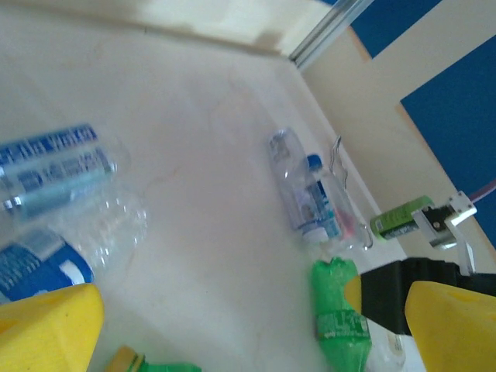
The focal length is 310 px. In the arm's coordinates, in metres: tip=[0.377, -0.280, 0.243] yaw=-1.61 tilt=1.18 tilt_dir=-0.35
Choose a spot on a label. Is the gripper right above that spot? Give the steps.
Label: pixel (23, 150)
Going straight down, the gripper lands at: (89, 365)
Error right in the image ≈ -0.098 m
Error up in the image ≈ 0.131 m
Image right, in the arm's axes = (cos(yaw), sin(yaw)) = (cos(-1.61), sin(-1.61)) = (-0.039, -0.999)
Image up, in the arm's axes = (-sin(yaw), cos(yaw)) = (0.999, -0.039)
Move = error right × image right + error up × image up = -0.098 × (-0.039, -0.999) + 0.131 × (0.999, -0.039) = (0.135, 0.093) m
New position = tip + move = (0.377, -0.280) + (0.135, 0.093) = (0.512, -0.187) m
Distance to move = √(0.135² + 0.093²) = 0.164 m
Lined up (within 0.02 m)? 0.164 ≥ 0.02, so no
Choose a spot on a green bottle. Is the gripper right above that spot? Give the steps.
Green bottle: pixel (343, 335)
Going straight down, the gripper lands at: (89, 365)
Error right in the image ≈ 0.255 m
Error up in the image ≈ 0.039 m
Image right, in the arm's axes = (cos(yaw), sin(yaw)) = (cos(-1.61), sin(-1.61)) = (-0.039, -0.999)
Image up, in the arm's axes = (-sin(yaw), cos(yaw)) = (0.999, -0.039)
Move = error right × image right + error up × image up = 0.255 × (-0.039, -0.999) + 0.039 × (0.999, -0.039) = (0.029, -0.256) m
New position = tip + move = (0.377, -0.280) + (0.029, -0.256) = (0.406, -0.536) m
Distance to move = √(0.029² + (-0.256)²) = 0.258 m
Lined up (within 0.02 m)? 0.258 ≥ 0.02, so no
